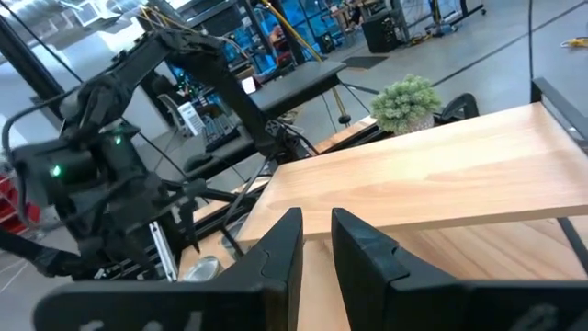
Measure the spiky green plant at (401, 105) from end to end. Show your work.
Actual span ≈ 14.6 cm
Edge pixels: (377, 124), (430, 83)
Span in the image = √((430 − 377)² + (124 − 83)²) = 67 px
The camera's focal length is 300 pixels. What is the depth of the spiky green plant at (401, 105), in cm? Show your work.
Distance = focal length × actual span ÷ span in the image = 300 × 14.6 ÷ 67 = 65.4 cm
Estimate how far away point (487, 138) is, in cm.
36.0
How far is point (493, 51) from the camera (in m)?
3.03
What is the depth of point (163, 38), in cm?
48.9
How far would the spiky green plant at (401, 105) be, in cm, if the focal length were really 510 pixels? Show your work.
Distance = focal length × actual span ÷ span in the image = 510 × 14.6 ÷ 67 = 111.1 cm
